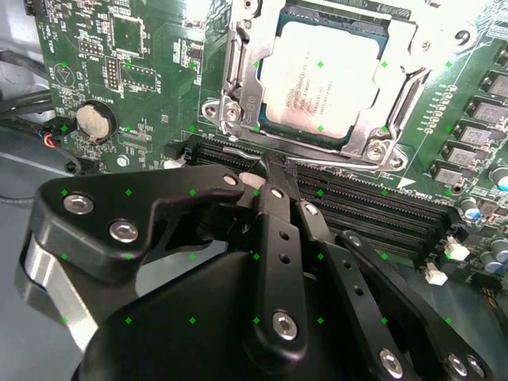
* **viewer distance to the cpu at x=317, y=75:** 12.9 centimetres
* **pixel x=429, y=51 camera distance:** 11.8 centimetres
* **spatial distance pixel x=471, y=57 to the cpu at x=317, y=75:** 5.8 centimetres
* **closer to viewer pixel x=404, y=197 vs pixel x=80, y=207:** pixel x=80, y=207
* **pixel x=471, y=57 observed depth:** 11.9 centimetres
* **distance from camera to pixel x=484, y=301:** 17.3 centimetres
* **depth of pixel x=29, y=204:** 17.5 centimetres
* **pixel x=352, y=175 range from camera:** 15.9 centimetres
